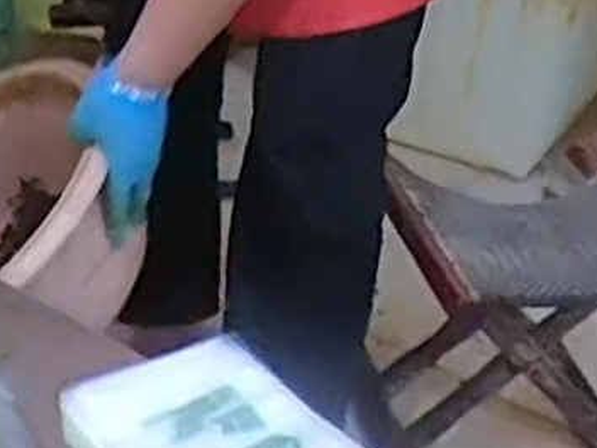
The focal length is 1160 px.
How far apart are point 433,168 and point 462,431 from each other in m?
0.688

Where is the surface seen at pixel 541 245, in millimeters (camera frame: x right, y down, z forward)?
(249, 22, 1195)

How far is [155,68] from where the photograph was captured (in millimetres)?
1081

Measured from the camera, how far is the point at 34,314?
70.7 centimetres

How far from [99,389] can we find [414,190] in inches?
25.95

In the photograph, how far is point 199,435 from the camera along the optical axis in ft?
1.957

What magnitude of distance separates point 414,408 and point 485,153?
3.899 feet

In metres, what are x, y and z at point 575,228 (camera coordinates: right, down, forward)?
(0.289, 0.005, 1.217)

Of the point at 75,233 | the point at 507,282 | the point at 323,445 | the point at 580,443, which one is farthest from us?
the point at 580,443

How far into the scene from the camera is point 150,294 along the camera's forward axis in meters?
1.317

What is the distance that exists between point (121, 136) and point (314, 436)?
0.449 meters

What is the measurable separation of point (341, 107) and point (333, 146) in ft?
0.163

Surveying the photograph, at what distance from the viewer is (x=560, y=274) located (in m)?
1.163

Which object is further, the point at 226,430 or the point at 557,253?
the point at 557,253

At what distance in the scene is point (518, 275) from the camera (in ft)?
3.798

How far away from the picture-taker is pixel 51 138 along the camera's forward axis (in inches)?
46.28

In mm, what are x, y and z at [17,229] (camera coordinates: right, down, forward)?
(-298, 6, 1223)

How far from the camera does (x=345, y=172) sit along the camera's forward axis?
3.690 ft

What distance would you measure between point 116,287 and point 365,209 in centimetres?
27.3

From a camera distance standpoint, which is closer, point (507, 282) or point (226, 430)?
point (226, 430)

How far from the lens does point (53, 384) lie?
0.649m

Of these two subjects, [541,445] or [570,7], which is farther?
[570,7]

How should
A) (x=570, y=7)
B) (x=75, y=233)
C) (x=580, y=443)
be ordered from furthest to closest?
(x=570, y=7), (x=580, y=443), (x=75, y=233)
